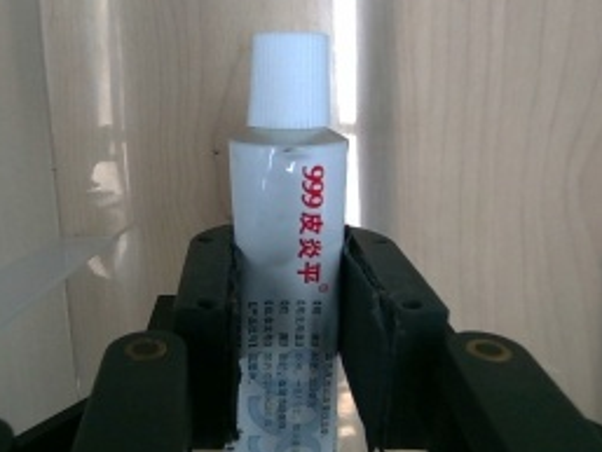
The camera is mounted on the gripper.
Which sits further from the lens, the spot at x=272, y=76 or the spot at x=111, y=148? It would be the spot at x=111, y=148.
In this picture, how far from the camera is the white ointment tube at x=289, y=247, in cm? Maybe 9.2 cm.
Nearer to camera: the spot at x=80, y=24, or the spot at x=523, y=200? The spot at x=80, y=24 is closer.
